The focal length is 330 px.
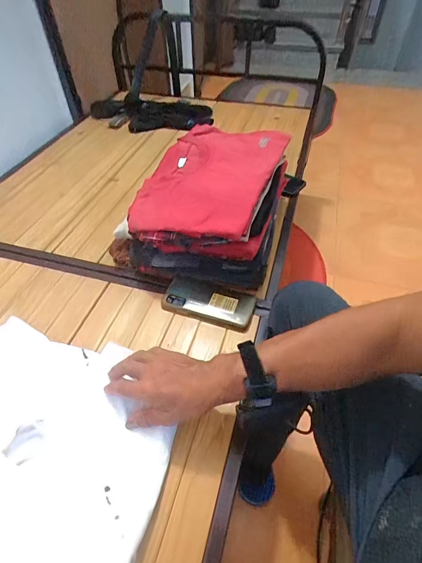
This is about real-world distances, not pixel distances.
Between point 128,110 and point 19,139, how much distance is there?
0.386 meters

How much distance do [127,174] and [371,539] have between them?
1009 mm

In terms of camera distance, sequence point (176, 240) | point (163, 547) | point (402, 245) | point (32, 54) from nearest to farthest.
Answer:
point (163, 547)
point (176, 240)
point (32, 54)
point (402, 245)

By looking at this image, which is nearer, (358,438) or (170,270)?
(358,438)

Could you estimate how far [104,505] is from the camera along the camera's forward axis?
38.1cm

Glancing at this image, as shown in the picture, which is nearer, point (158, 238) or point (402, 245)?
point (158, 238)

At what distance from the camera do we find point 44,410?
0.465m

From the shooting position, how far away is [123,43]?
1.183 m

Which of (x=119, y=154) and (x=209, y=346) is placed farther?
(x=119, y=154)

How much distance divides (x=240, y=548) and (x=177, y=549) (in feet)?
1.240

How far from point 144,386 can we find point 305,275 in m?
0.972

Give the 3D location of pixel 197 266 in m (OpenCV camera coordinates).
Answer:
(-0.025, -0.029, 0.616)

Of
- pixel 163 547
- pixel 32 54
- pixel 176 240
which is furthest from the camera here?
pixel 32 54

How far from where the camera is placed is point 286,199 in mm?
779

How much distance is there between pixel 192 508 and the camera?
15.93 inches

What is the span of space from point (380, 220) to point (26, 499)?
143.0 centimetres

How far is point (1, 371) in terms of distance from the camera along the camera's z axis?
50.4 cm

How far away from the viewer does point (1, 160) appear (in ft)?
3.773

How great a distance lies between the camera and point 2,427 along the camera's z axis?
17.60 inches

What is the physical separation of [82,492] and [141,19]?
1.263 m

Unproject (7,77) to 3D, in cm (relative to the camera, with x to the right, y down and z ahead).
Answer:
(-62.2, -62.3, 100.1)

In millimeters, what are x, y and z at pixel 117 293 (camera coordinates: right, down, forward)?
(-183, 24, 640)

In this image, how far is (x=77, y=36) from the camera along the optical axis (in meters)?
1.000
